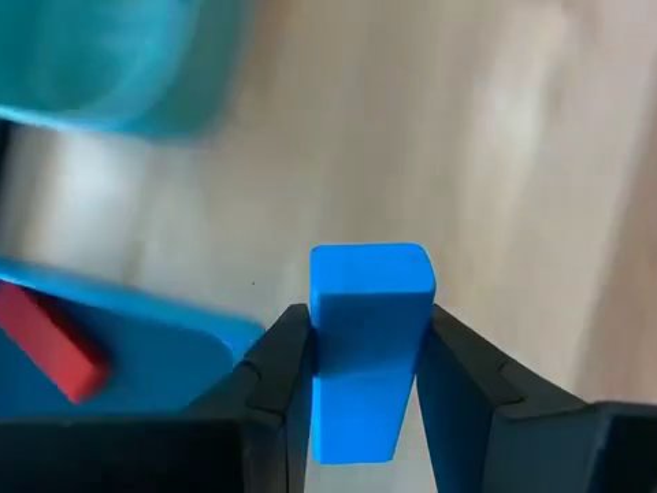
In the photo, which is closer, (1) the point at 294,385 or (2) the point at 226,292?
(1) the point at 294,385

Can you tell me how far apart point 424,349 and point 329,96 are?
16.5 cm

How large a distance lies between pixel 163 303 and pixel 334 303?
177 millimetres

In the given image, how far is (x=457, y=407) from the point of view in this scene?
0.232 ft

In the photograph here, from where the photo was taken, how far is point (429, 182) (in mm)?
212

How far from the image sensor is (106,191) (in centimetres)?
24.4

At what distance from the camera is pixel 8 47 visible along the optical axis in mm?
233

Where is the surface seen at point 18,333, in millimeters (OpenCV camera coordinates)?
(-165, 46, 231)

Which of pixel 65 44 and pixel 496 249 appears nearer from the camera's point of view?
pixel 496 249

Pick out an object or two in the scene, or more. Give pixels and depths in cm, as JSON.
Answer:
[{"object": "small blue block", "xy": [371, 296], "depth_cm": 8.4}, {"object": "red block", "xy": [45, 341], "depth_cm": 22.8}]

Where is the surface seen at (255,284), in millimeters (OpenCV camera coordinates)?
(-37, 19, 226)

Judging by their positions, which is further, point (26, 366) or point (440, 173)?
point (26, 366)

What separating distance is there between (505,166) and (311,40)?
0.115 meters

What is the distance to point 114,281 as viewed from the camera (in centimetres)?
24.2

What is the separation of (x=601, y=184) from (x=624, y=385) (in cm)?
9.0

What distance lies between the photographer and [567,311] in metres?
0.199

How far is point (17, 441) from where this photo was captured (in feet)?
0.111

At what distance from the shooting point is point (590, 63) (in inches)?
7.91
